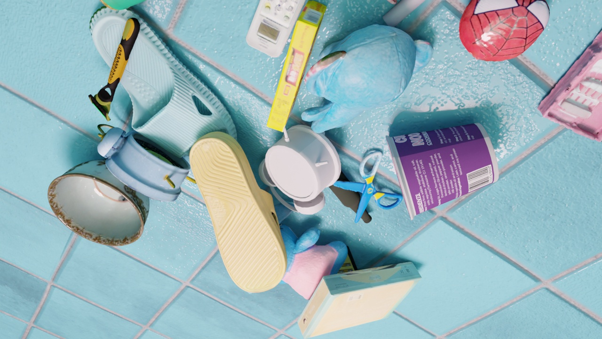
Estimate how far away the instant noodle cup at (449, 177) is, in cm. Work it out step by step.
Edges: (397, 178), (494, 149)
True size across the view ≈ 13.9 cm
Size in pixels = √((494 − 397)² + (178 − 149)²) = 101 px
Focal length ≈ 430 px
Distance = focal length × true size / size in pixels = 430 × 13.9 / 101 = 59.2 cm
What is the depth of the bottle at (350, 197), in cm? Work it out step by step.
Edges: (338, 178), (371, 220)
True size across the view ≈ 8.5 cm
Size in pixels = √((371 − 338)² + (220 − 178)²) = 53 px
Distance = focal length × true size / size in pixels = 430 × 8.5 / 53 = 69.0 cm
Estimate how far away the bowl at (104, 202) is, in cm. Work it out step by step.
Edges: (60, 175), (137, 239)
True size across the view ≈ 17.0 cm
Size in pixels = √((137 − 60)² + (239 − 175)²) = 100 px
Distance = focal length × true size / size in pixels = 430 × 17.0 / 100 = 73.1 cm
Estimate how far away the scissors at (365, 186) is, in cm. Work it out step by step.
Edges: (369, 151), (394, 207)
True size across the view ≈ 9.5 cm
Size in pixels = √((394 − 369)² + (207 − 151)²) = 61 px
Distance = focal length × true size / size in pixels = 430 × 9.5 / 61 = 67.0 cm
